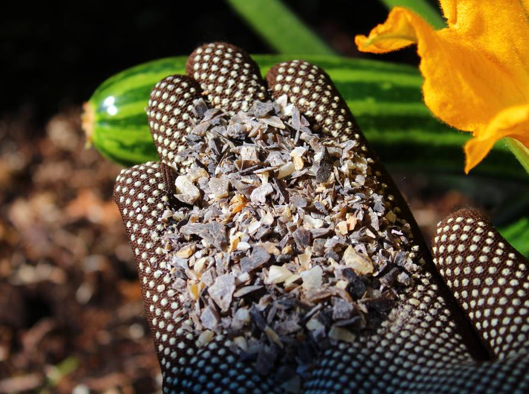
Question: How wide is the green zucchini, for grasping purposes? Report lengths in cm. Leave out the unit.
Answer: 5.9

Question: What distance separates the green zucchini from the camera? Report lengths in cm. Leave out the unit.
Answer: 44.5

